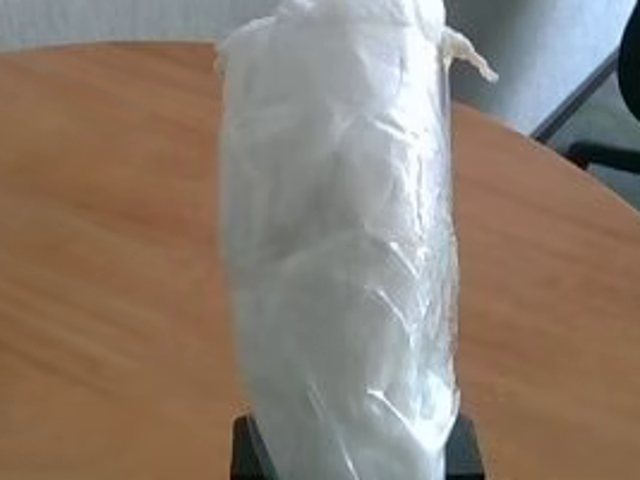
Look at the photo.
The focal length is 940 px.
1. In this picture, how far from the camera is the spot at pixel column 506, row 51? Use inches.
50.9
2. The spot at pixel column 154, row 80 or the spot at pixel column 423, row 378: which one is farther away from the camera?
spot at pixel column 154, row 80
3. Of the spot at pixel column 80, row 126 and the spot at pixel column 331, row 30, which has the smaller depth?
spot at pixel column 331, row 30
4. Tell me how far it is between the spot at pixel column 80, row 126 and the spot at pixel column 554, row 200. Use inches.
9.5
